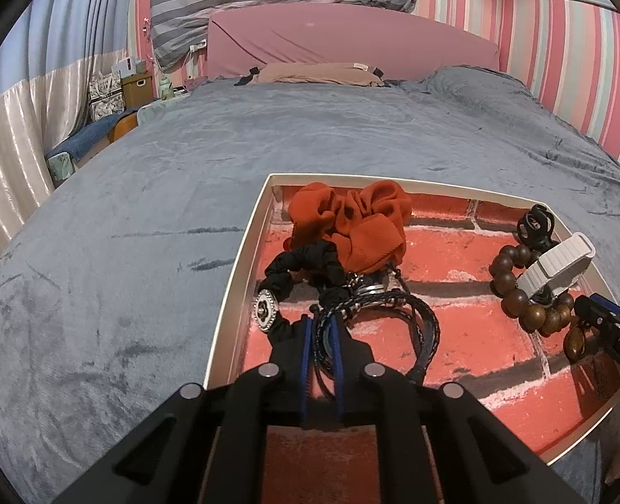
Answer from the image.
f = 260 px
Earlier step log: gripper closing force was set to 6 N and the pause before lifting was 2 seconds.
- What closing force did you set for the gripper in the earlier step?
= The gripper closing force was set to 6 N.
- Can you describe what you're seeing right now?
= Your dark gripper is reaching over a brick-patterned tray holding a rust-orange scrunchie, dark bands and a brown beaded bracelet, set on a bed with a grey cover and a pink headboard.
- Can you estimate how far the bed at column 152, row 168 is from the brick-patterned tray at column 235, row 272 in cm? Leave out the unit.
= 31.1
- Is the brick-patterned tray at column 235, row 272 more in the foreground than the bed at column 152, row 168?
= Yes.
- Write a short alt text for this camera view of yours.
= A gripper over a brick-patterned tray of hair ties and bracelets on a grey bed.
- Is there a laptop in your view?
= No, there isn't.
